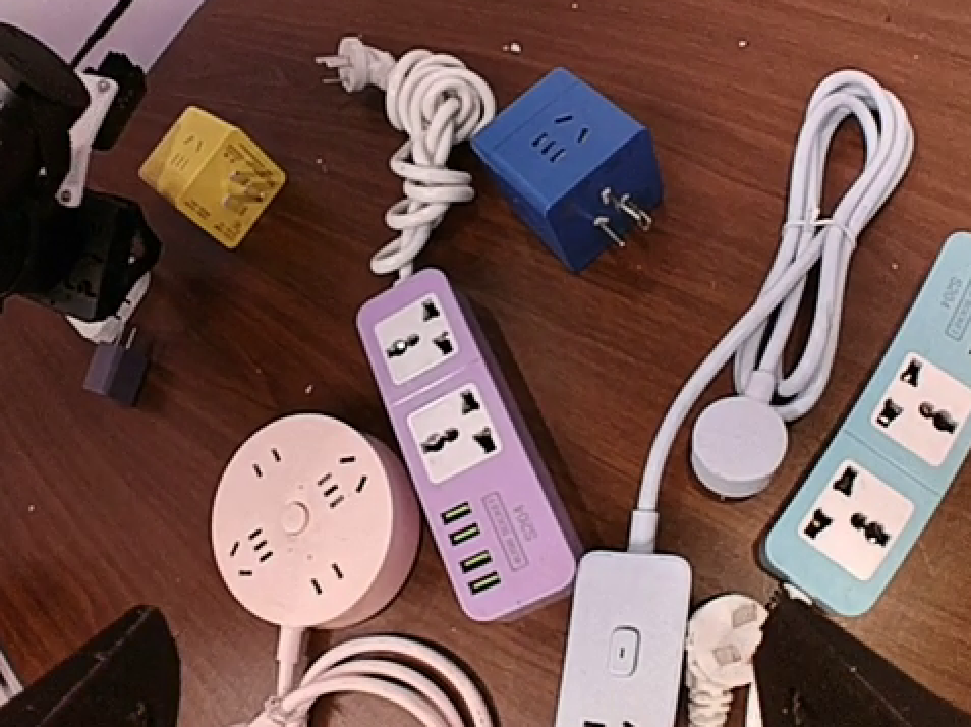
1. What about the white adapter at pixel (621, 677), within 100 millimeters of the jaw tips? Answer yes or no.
No
